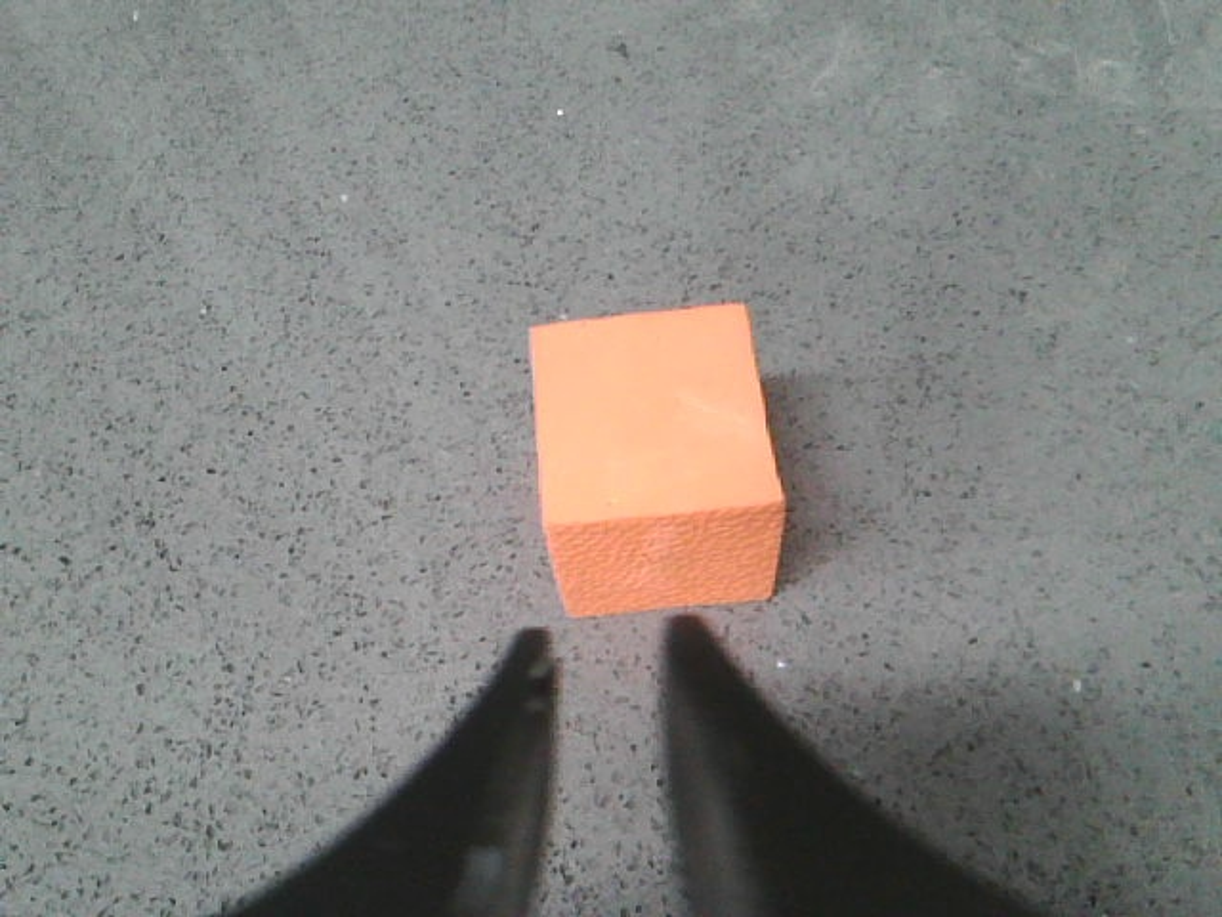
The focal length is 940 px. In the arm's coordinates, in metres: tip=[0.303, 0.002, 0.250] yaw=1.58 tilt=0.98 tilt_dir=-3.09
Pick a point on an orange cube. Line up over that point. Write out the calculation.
Orange cube: pixel (659, 486)
Going straight down, the gripper lands at: (675, 901)
Offset right in the picture ≈ 0.003 m
Offset up in the picture ≈ 0.080 m
Picture right, in the arm's axes = (cos(yaw), sin(yaw)) = (cos(1.58), sin(1.58)) = (-0.009, 1.000)
Picture up, in the arm's axes = (-sin(yaw), cos(yaw)) = (-1.000, -0.009)
Move = offset right × picture right + offset up × picture up = 0.003 × (-0.009, 1.000) + 0.080 × (-1.000, -0.009) = (-0.080, 0.002) m
New position = tip + move = (0.303, 0.002) + (-0.080, 0.002) = (0.223, 0.004) m
Distance to move = √((-0.080)² + 0.002²) = 0.080 m
Lined up to begin with (within 0.02 m)? 0.080 ≥ 0.02, so no
